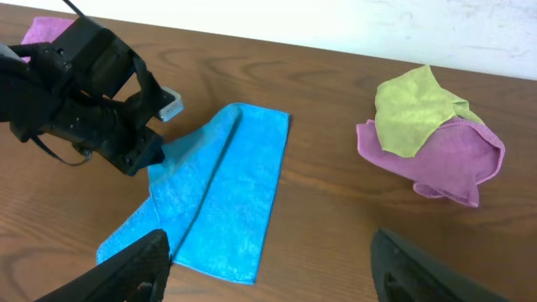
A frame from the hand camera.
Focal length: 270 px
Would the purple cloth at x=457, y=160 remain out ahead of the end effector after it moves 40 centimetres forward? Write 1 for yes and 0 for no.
0
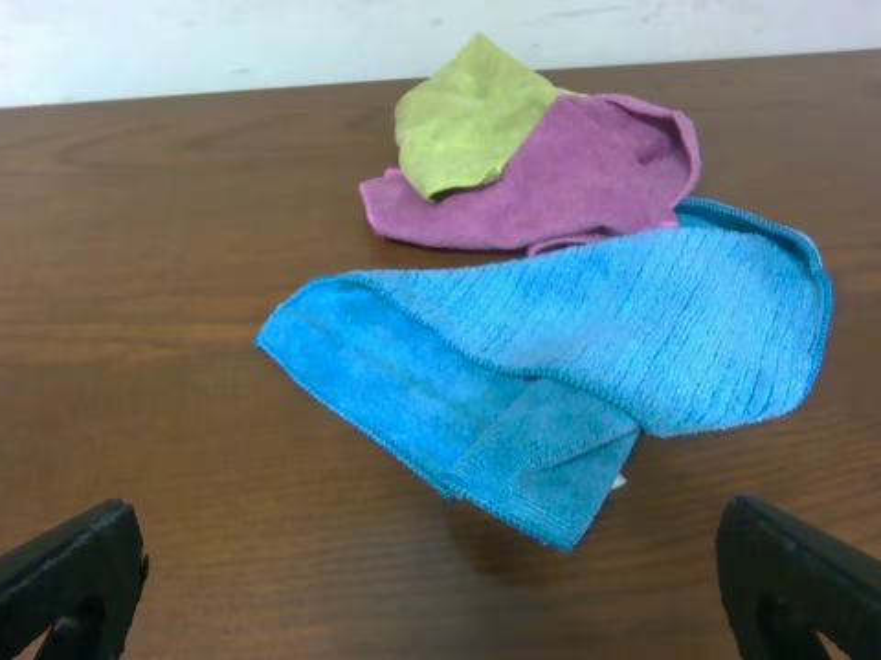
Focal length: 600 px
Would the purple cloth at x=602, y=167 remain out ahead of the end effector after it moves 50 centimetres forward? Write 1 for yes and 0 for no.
0
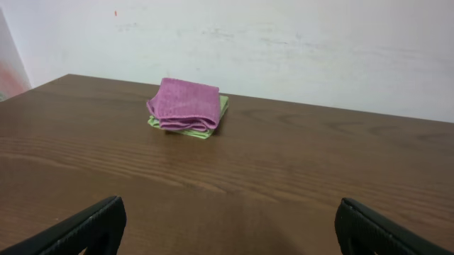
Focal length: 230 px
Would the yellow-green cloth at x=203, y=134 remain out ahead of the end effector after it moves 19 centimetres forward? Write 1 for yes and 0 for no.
1
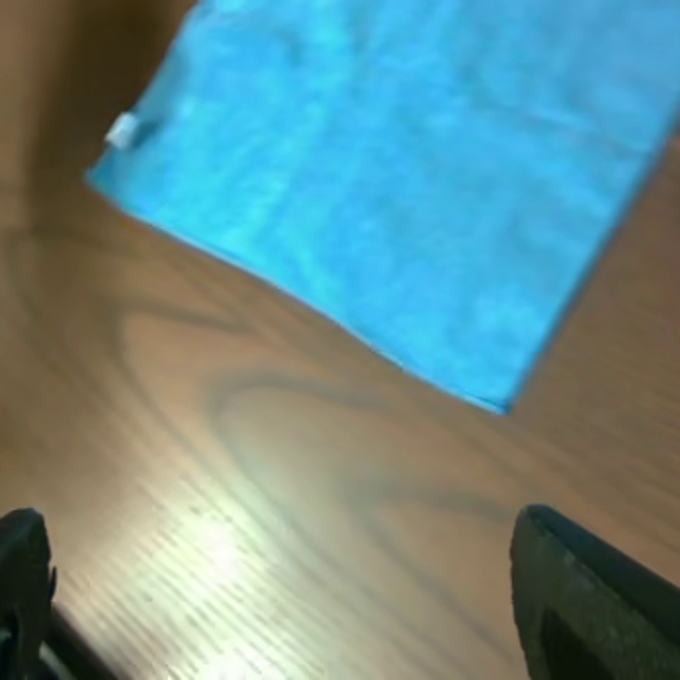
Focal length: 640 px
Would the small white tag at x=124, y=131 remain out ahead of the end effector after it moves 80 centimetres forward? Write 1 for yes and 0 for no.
0
